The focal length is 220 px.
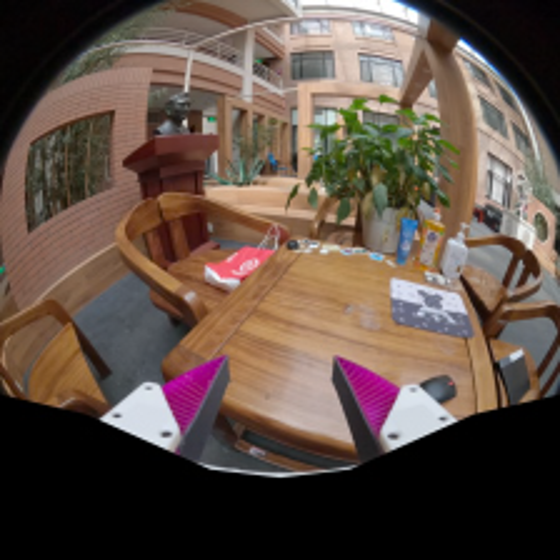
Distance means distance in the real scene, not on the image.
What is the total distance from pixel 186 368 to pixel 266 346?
0.510ft

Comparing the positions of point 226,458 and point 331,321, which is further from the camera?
point 226,458

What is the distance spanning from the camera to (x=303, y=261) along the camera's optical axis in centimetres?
68.6

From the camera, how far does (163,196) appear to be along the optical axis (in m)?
0.921

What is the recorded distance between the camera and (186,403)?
90mm

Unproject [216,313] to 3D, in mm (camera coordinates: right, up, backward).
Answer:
(-143, -77, -470)

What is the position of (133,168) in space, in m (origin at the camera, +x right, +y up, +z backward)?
(-1.134, 0.856, -1.233)

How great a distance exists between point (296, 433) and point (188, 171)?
1757 mm

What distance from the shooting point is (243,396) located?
0.303 metres

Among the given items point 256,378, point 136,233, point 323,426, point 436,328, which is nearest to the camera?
point 323,426

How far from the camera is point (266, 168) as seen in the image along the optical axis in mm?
6228

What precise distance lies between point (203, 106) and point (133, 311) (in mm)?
7024

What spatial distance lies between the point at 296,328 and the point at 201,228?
169.4 cm

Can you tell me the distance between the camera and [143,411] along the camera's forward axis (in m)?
0.071

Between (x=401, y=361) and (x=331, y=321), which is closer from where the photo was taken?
(x=401, y=361)

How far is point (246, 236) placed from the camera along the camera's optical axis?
91.84 inches

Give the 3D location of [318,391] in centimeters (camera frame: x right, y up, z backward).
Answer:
(6.1, -17.8, -31.2)

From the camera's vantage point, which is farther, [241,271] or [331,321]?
[241,271]

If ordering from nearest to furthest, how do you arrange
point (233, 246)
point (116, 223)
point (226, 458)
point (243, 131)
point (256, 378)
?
point (256, 378) → point (226, 458) → point (116, 223) → point (233, 246) → point (243, 131)

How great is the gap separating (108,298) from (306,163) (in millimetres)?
5121

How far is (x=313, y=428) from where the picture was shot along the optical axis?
10.06 inches

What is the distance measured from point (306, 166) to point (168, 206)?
16.013 feet

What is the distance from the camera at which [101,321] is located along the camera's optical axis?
46.10 inches
